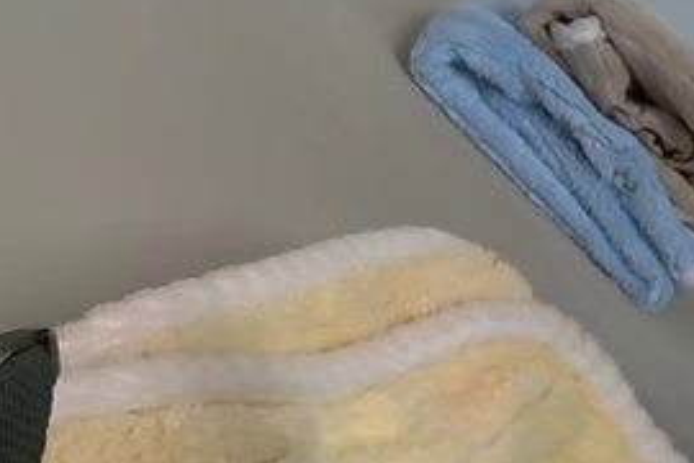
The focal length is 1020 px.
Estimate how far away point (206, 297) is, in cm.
21.4
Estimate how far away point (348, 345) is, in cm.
22.9
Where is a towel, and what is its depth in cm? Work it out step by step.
Position in the image: (584, 171)
Edge pixels: (438, 16), (687, 286)
Size in pixels = √((687 - 438)² + (286 - 16)²) = 367 px
Physical size ≈ 16.5 cm
Distance from the camera = focal length · physical size / size in pixels = 1020 · 16.5 / 367 = 45.9 cm
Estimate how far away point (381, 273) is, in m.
0.248
